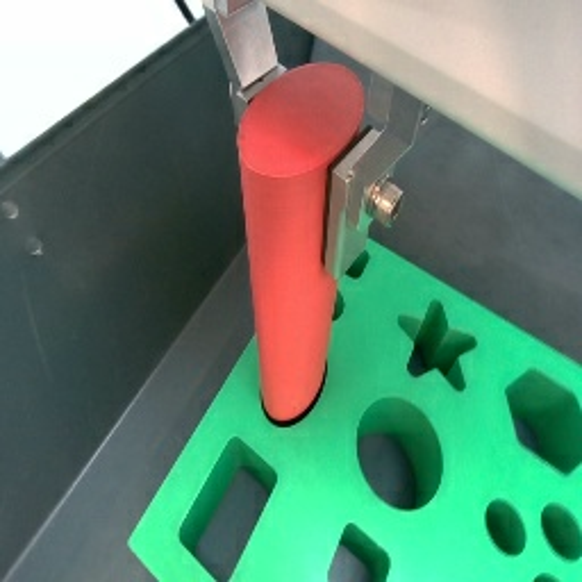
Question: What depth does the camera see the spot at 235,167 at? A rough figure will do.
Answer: 33 cm

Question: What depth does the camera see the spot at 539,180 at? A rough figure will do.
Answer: 30 cm

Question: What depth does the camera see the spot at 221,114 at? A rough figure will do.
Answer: 30 cm

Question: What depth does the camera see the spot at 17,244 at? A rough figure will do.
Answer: 19 cm

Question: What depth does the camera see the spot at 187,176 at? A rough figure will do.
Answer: 28 cm

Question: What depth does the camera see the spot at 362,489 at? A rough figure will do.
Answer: 21 cm

